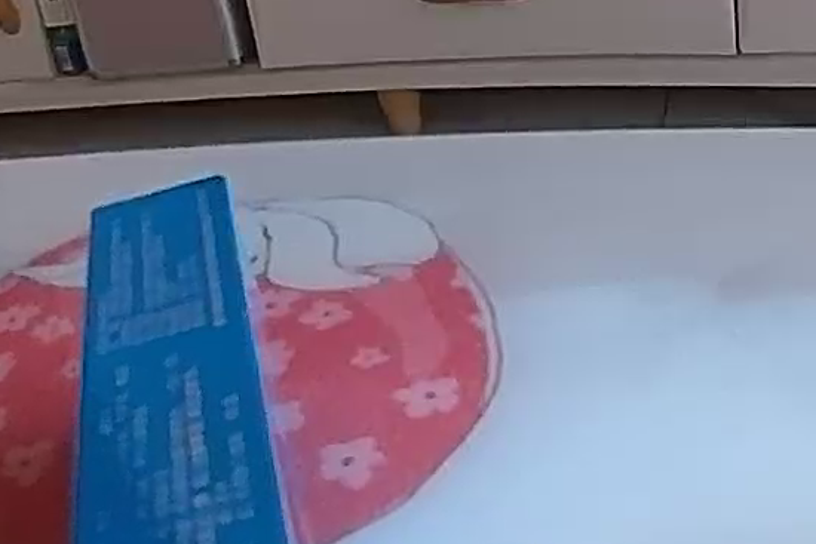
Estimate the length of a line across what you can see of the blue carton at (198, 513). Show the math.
Real span ≈ 2.3 cm
Opposite edges: (70, 543), (283, 494)
Span in the image = √((283 - 70)² + (543 - 494)²) = 219 px
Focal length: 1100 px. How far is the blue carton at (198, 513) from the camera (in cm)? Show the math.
Distance = focal length · real span / span in the image = 1100 · 2.3 / 219 = 11.6 cm
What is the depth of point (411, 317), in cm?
23.7
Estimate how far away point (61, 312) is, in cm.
27.4
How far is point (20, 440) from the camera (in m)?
0.23
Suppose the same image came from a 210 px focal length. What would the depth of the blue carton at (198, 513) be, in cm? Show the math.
Distance = focal length · real span / span in the image = 210 · 2.3 / 219 = 2.2 cm
